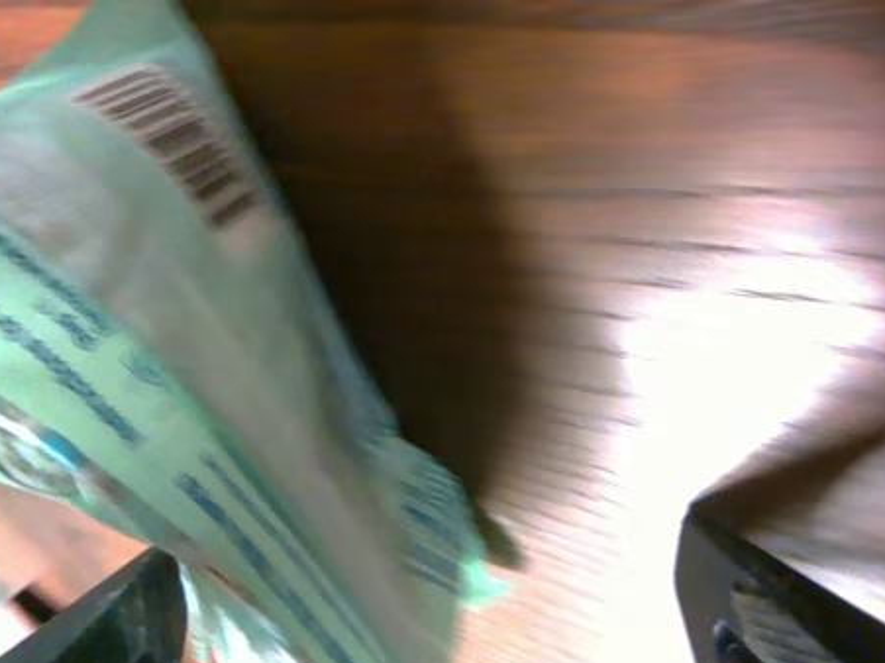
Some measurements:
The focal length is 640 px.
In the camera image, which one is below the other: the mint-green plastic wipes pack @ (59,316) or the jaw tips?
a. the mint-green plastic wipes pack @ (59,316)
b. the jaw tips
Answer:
b
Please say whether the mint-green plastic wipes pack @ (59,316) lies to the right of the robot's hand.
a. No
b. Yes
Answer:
a
